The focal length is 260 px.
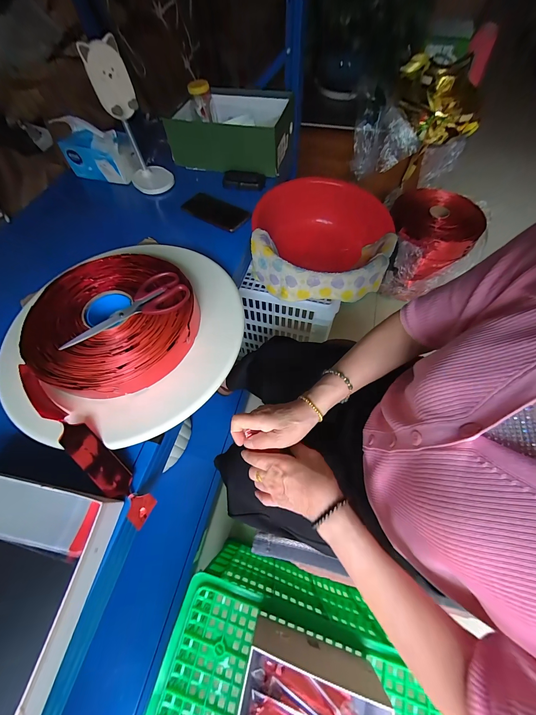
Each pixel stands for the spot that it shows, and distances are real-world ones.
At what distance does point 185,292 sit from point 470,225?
1.176 m

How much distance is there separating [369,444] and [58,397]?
0.462 meters

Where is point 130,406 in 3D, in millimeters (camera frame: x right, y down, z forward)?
(-203, 73, 381)

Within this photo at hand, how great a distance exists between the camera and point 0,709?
0.923 ft

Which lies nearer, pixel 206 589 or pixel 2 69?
pixel 206 589

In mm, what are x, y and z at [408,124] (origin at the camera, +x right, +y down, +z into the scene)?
(560, -930, 1031)

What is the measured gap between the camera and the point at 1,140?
107.6 centimetres

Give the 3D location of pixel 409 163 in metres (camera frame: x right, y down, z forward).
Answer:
(0.638, -0.876, 1.167)

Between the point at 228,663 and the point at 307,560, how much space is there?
237 millimetres

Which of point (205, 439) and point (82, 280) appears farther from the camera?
point (205, 439)

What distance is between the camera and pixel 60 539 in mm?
323

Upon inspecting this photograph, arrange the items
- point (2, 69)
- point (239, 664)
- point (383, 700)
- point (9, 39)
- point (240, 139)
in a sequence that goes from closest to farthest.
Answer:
point (383, 700), point (239, 664), point (240, 139), point (9, 39), point (2, 69)

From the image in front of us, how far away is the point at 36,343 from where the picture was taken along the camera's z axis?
39.3cm

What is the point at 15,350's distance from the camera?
396 millimetres

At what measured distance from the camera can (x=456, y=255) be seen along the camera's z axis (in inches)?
41.74

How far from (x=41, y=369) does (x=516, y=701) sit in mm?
584

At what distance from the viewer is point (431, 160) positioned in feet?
3.743

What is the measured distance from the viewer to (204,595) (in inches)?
19.28

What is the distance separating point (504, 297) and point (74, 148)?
97.7cm

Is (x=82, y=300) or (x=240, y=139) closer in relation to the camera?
(x=82, y=300)

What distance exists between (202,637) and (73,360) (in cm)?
52.8

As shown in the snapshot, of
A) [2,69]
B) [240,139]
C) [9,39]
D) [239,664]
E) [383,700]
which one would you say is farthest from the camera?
[2,69]

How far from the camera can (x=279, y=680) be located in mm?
385
